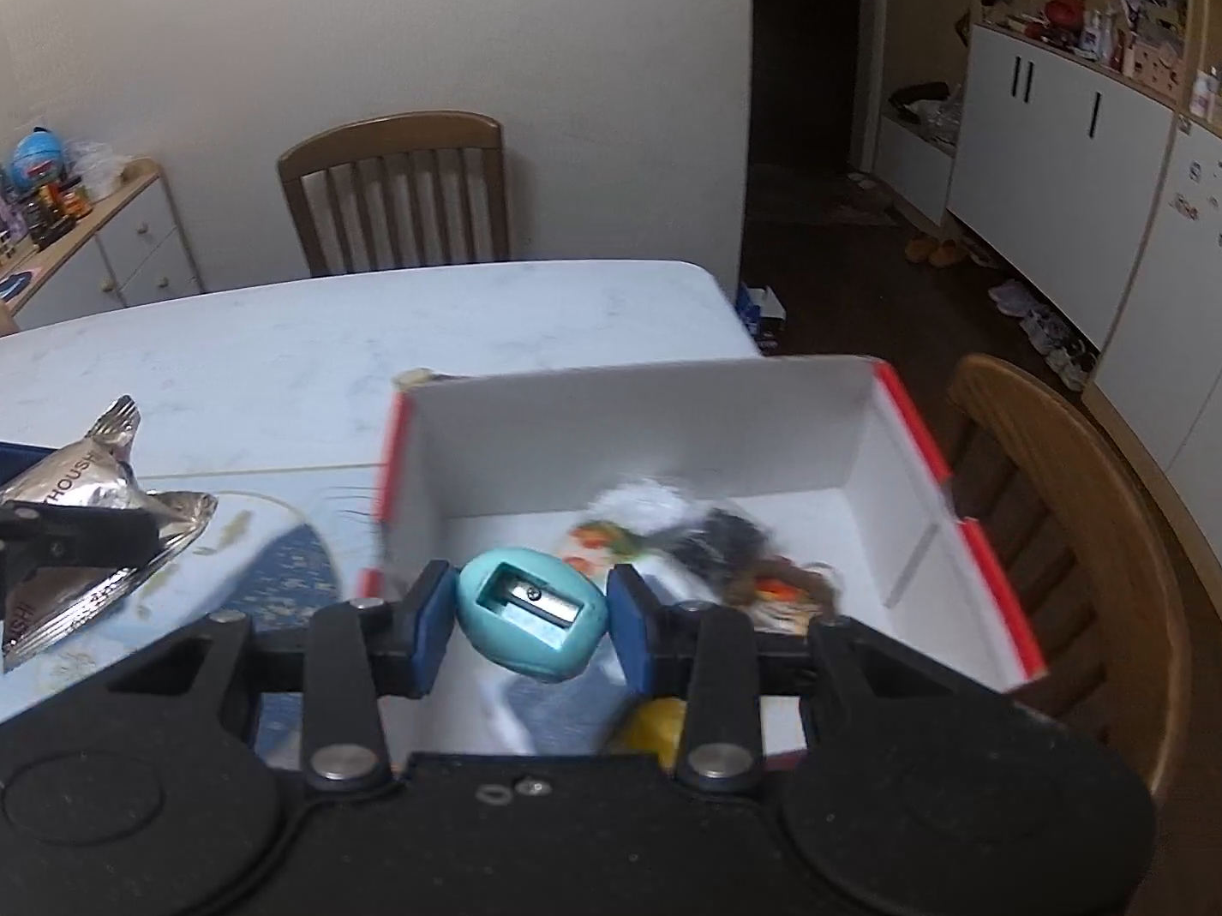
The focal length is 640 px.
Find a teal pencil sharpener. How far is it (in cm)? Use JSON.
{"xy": [531, 615], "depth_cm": 13.0}
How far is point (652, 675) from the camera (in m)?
0.09
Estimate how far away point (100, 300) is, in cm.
97.5
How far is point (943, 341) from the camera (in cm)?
175.7
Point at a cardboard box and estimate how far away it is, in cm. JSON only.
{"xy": [822, 449], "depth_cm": 37.8}
